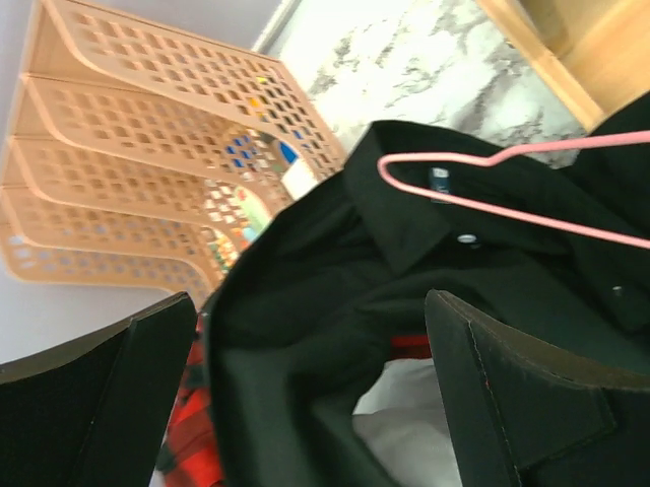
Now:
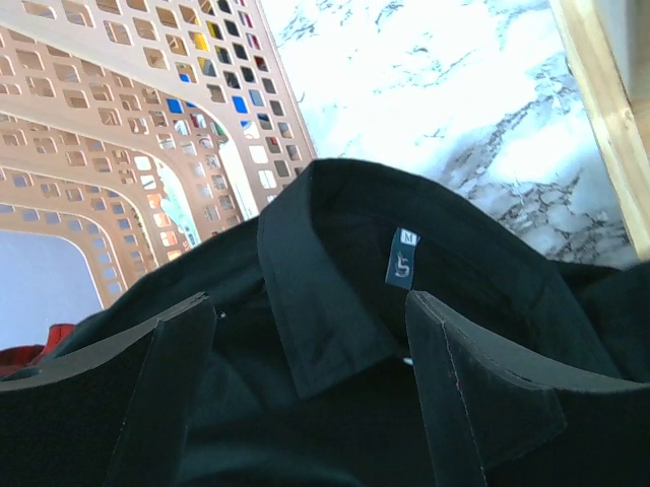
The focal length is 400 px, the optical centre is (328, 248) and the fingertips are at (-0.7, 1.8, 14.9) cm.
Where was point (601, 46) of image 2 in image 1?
[520, 22]
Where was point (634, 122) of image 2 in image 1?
[555, 57]
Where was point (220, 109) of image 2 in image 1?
[287, 136]
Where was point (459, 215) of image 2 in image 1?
[470, 150]
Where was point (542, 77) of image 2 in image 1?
[496, 60]
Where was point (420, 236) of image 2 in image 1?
[448, 170]
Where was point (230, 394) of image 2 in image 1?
[347, 284]
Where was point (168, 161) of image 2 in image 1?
[249, 189]
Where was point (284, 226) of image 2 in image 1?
[362, 169]
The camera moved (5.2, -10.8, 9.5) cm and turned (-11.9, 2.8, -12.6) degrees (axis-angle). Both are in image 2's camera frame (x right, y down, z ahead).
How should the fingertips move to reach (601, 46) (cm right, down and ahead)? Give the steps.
In image 1: (520, 22)
Lens distortion: small
Corrected for the turn = (520, 22) rotated by (11.9, -2.8, 12.6) degrees = (581, -40)
Parallax in y = -40 - 46 = -86 px
Pixels from centre = -40 - 248 = -288 px
Depth = (focal length * move down - pixels from centre * move ahead) / parallax = (400 * (-10.8) - (-288) * 9.5) / (-86) = (-4320 - (-2736)) / (-86) = -1584 / (-86) = 18.4 cm
Right of the camera ~ 12.8 cm
Down from the camera ~ -9.5 cm
Offset = (right, down, depth) - fingertips = (12.8, -9.5, 18.4) - (-0.7, 1.8, 14.9) = (13.5, -11.3, 3.5) cm
Would the fingertips close on that exact spot? no
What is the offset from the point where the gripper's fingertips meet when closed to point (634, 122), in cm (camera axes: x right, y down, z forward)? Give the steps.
In image 1: (555, 57)
Lens distortion: small
Corrected for the turn = (555, 57) rotated by (11.9, -2.8, 12.6) degrees = (603, 11)
Parallax in y = 11 - 122 = -111 px
Pixels from centre = 11 - 248 = -237 px
Depth = (focal length * move down - pixels from centre * move ahead) / parallax = (400 * (-10.8) - (-237) * 9.5) / (-111) = (-4320 - (-2251.5)) / (-111) = -2068.5 / (-111) = 18.6 cm
Right of the camera ~ 14.4 cm
Down from the camera ~ -6.0 cm
Offset = (right, down, depth) - fingertips = (14.4, -6.0, 18.6) - (-0.7, 1.8, 14.9) = (15.1, -7.8, 3.7) cm
Would the fingertips close on that exact spot? no
